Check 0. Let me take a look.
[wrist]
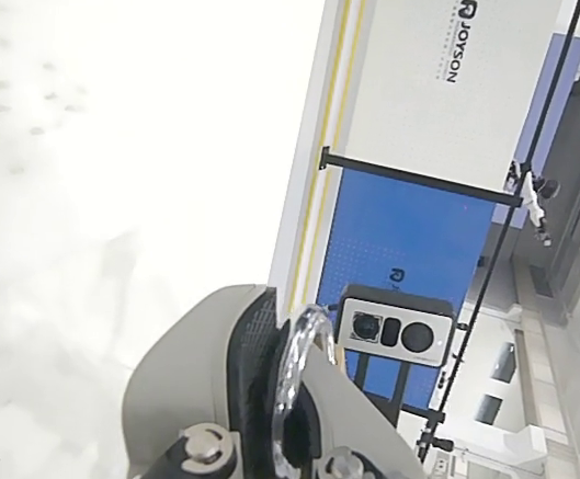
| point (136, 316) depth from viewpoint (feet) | 1.4 |
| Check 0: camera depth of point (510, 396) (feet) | 21.0 |
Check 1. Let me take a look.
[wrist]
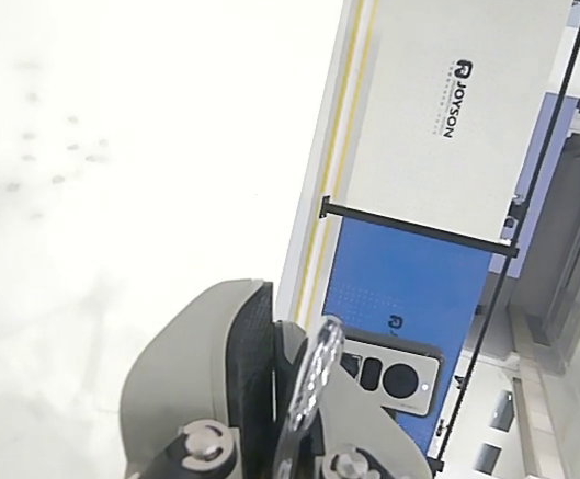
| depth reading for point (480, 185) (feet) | 10.1 |
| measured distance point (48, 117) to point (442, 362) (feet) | 0.7 |
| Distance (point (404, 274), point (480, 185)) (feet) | 2.2 |
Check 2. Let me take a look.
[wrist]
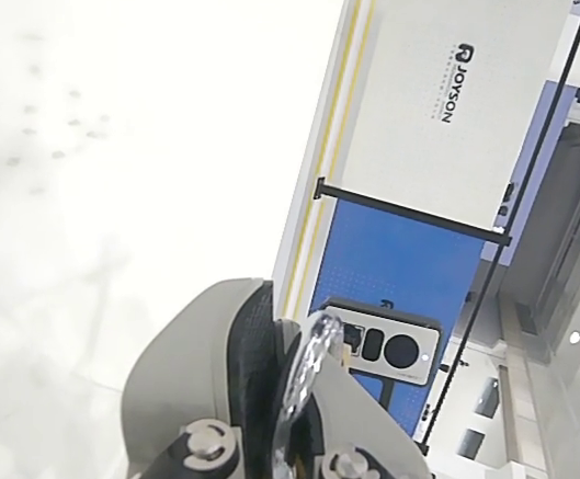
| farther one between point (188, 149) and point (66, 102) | point (188, 149) |
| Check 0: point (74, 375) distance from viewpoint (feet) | 1.2 |
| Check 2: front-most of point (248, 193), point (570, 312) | point (248, 193) |
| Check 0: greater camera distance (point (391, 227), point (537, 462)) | point (537, 462) |
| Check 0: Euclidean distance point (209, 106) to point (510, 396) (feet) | 22.8 |
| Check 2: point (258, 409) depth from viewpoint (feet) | 0.4 |
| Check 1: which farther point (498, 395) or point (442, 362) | point (498, 395) |
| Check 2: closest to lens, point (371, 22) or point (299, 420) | point (299, 420) |
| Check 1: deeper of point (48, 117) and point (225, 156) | point (225, 156) |
